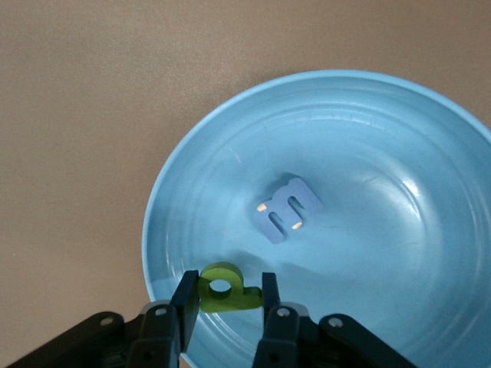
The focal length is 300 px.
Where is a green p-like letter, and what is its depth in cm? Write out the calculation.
Position in the image: (239, 298)
Edges: (227, 263), (231, 310)
Apparent size = sqrt((231 - 227)^2 + (310 - 263)^2) = 47 px
Physical size ≈ 2.4 cm
Depth = focal length * physical size / apparent size = 300 * 2.4 / 47 = 15.3 cm
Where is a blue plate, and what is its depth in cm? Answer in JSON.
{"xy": [393, 256], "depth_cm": 17.0}
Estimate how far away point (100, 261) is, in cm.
20.1
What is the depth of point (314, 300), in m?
0.182
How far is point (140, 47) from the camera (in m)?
0.169
